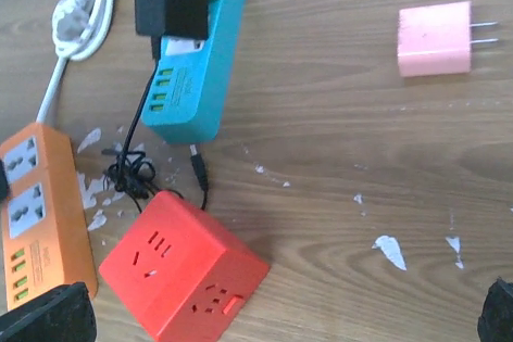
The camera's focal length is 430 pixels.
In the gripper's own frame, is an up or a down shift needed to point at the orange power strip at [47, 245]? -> down
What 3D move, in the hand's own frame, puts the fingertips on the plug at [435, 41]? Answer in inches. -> right 3.5 inches, up 1.0 inches and forward 7.4 inches
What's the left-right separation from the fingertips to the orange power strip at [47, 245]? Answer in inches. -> left 6.6 inches
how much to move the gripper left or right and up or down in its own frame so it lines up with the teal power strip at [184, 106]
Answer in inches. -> left 2.9 inches and down 1.0 inches
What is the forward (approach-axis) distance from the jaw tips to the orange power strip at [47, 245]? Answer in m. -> approx. 0.168 metres
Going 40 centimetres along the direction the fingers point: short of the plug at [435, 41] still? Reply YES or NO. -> NO
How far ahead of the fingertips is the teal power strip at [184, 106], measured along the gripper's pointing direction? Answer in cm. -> approx. 21.6 centimetres
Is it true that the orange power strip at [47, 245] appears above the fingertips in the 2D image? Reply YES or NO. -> YES
